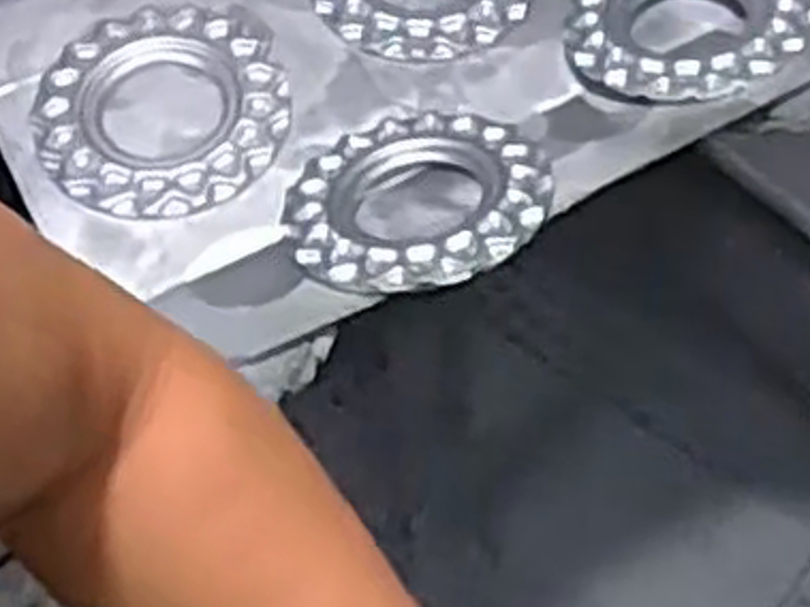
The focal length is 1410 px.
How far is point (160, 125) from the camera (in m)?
0.938
